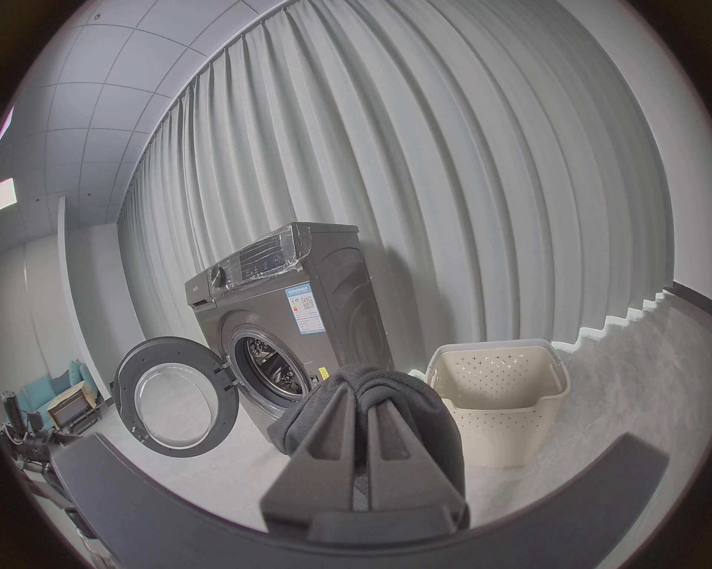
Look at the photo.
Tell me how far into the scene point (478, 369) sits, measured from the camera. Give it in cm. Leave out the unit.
57
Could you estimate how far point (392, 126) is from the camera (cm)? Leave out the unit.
74
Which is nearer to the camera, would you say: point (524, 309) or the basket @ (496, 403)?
basket @ (496, 403)
